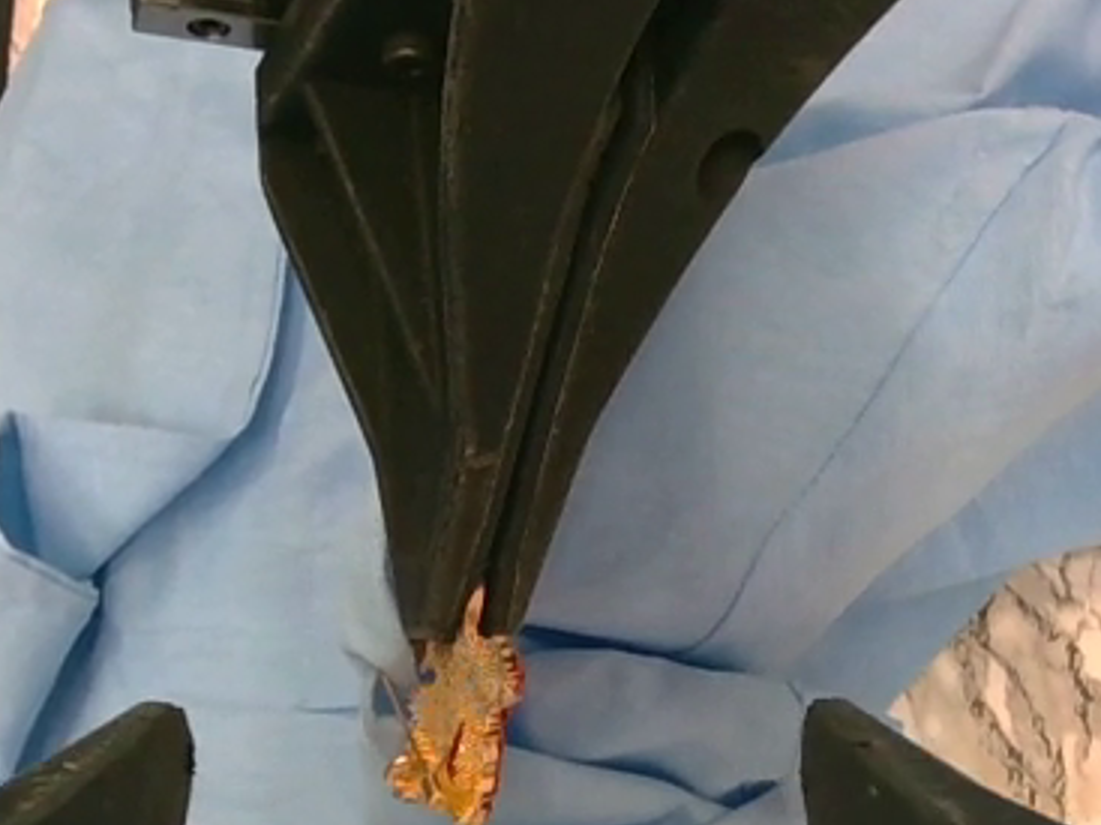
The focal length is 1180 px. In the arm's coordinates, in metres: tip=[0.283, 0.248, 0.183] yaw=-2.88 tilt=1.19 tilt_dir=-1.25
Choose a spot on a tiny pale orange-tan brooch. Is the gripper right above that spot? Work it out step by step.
Tiny pale orange-tan brooch: pixel (466, 691)
Where the gripper would land: (564, 800)
Gap right in the picture ≈ -0.007 m
Gap up in the picture ≈ 0.009 m
Picture right, in the arm's axes = (cos(yaw), sin(yaw)) = (cos(-2.88), sin(-2.88)) = (-0.966, -0.259)
Picture up, in the arm's axes = (-sin(yaw), cos(yaw)) = (0.259, -0.966)
Move = gap right * picture right + gap up * picture up = -0.007 * (-0.966, -0.259) + 0.009 * (0.259, -0.966) = (0.009, -0.007) m
Goal = tip + move = (0.283, 0.248) + (0.009, -0.007) = (0.292, 0.241) m
Length of the move = sqrt(0.009^2 + (-0.007)^2) = 0.011 m
Lined up (within 0.02 m)? 0.011 < 0.02, so yes
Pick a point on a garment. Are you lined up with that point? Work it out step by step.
Garment: pixel (1021, 313)
Where the gripper would land: (564, 800)
Gap right in the picture ≈ 0.085 m
Gap up in the picture ≈ 0.077 m
Picture right, in the arm's axes = (cos(yaw), sin(yaw)) = (cos(-2.88), sin(-2.88)) = (-0.966, -0.259)
Picture up, in the arm's axes = (-sin(yaw), cos(yaw)) = (0.259, -0.966)
Move = gap right * picture right + gap up * picture up = 0.085 * (-0.966, -0.259) + 0.077 * (0.259, -0.966) = (-0.062, -0.096) m
Goal = tip + move = (0.283, 0.248) + (-0.062, -0.096) = (0.221, 0.152) m
Length of the move = sqrt((-0.062)^2 + (-0.096)^2) = 0.114 m
Lined up (within 0.02 m)? 0.114 >= 0.02, so no
